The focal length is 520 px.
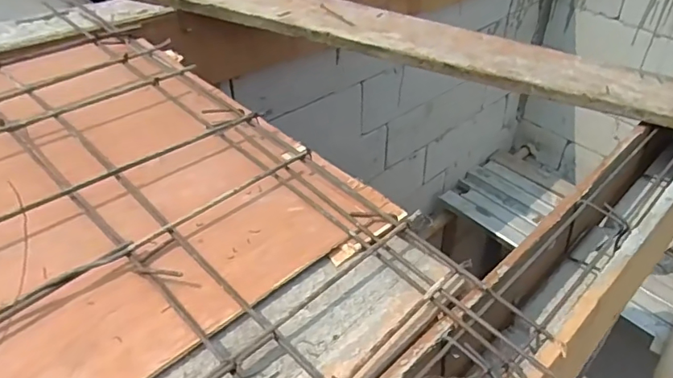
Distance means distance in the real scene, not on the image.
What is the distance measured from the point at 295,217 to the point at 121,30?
558 millimetres

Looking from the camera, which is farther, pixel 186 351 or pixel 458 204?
pixel 458 204

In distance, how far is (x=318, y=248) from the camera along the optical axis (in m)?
0.59

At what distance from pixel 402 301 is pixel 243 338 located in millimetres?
161

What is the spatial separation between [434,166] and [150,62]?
147.2 centimetres

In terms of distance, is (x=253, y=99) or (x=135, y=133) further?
(x=253, y=99)

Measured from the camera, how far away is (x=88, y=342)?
0.52 m

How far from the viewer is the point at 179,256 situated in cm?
58.5

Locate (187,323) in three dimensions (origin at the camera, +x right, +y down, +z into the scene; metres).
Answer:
(-0.136, 0.127, 0.528)

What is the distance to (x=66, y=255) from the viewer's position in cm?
60.6

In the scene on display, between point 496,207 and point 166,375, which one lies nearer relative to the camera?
point 166,375

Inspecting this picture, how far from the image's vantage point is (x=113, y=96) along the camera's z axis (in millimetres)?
829

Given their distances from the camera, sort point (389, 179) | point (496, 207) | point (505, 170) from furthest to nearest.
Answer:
point (505, 170)
point (496, 207)
point (389, 179)

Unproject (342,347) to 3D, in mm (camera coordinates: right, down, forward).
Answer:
(9, 154, 514)

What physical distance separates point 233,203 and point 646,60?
2124 mm

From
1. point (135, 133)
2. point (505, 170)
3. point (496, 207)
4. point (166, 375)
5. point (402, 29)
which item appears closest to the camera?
point (166, 375)

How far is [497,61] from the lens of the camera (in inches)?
35.83

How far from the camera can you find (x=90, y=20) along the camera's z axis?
1.02m

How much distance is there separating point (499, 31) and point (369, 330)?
187.3 cm

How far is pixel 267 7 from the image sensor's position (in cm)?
104.6

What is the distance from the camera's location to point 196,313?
0.54 m

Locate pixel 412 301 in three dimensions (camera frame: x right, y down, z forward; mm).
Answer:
(82, 118, 544)

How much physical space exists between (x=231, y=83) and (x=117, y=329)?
0.83m
